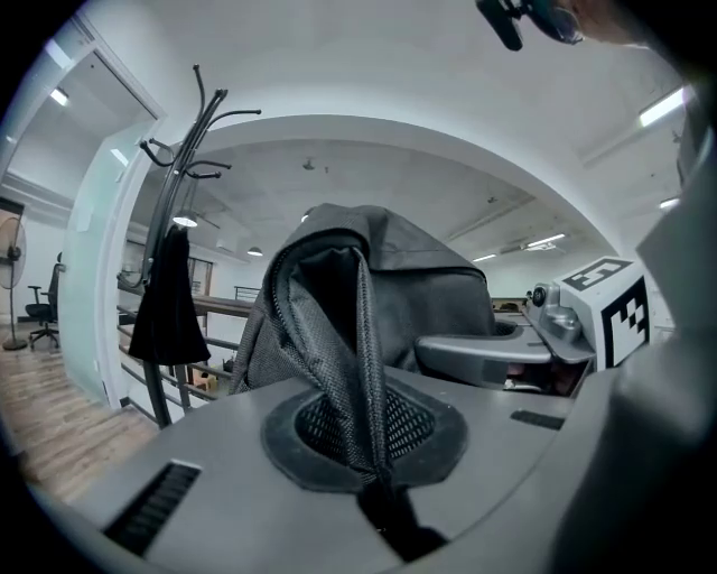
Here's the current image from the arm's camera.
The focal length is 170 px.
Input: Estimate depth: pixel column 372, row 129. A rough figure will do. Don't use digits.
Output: eighty-nine centimetres
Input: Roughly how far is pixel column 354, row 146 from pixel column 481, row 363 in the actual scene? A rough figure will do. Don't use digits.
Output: three hundred sixteen centimetres
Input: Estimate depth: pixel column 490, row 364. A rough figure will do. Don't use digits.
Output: eight centimetres
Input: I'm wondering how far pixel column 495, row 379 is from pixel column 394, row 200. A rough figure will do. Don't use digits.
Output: four hundred twenty centimetres
